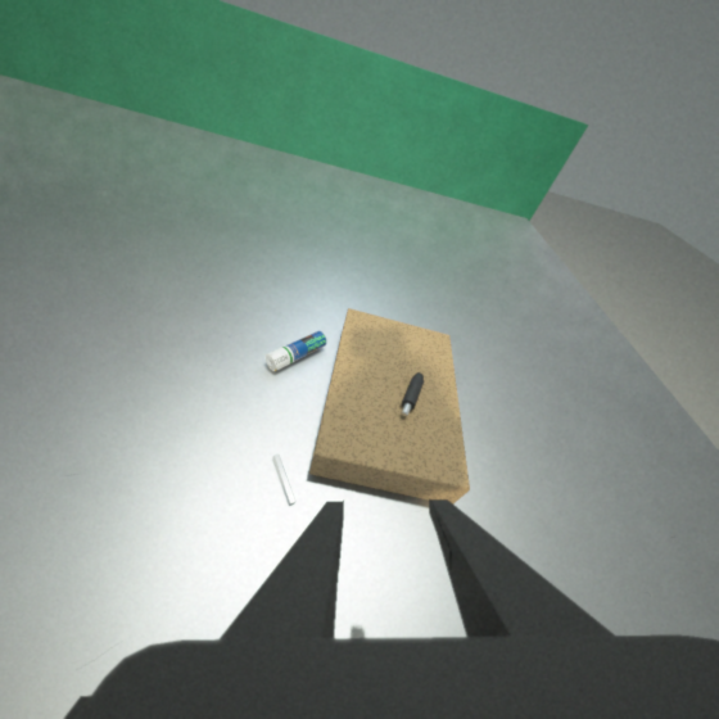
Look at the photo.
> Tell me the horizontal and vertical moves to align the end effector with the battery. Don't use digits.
Left seven centimetres, up five centimetres
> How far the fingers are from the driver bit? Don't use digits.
Thirteen centimetres
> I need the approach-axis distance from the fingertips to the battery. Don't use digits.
Nineteen centimetres
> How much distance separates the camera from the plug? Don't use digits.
Twenty-eight centimetres
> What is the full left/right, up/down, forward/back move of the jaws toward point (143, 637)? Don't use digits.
Left thirteen centimetres, down nine centimetres, forward three centimetres
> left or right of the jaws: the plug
Right
